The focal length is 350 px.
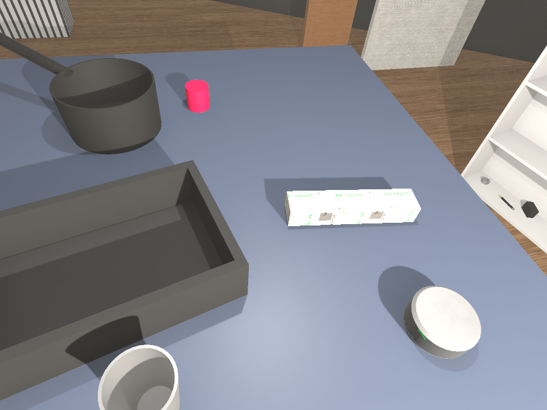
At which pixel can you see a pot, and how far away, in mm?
[101,92], 698 mm

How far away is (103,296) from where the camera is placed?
446mm

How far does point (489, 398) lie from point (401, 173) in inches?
14.76

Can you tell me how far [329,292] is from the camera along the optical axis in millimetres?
478

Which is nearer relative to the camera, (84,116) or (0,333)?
(0,333)

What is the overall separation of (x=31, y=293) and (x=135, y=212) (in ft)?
0.538

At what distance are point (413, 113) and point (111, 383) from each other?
253.0 cm

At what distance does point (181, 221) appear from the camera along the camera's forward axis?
1.755 feet

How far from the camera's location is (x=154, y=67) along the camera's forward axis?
0.836m

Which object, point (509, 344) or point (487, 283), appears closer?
point (509, 344)

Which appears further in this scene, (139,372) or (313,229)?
(313,229)

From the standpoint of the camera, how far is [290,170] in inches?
24.96

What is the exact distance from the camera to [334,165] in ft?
2.143

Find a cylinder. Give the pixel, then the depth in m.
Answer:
[197, 96], 0.700 m

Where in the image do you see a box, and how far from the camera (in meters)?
(351,206), 0.540 meters

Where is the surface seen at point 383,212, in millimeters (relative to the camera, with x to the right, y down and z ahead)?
(173, 11, 546)

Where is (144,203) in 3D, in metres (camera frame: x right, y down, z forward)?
(-0.193, -0.002, 0.522)

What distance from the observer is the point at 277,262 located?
19.85 inches

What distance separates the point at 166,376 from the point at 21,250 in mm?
285

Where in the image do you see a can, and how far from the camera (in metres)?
[442, 322], 0.425 metres

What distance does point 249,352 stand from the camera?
0.418m
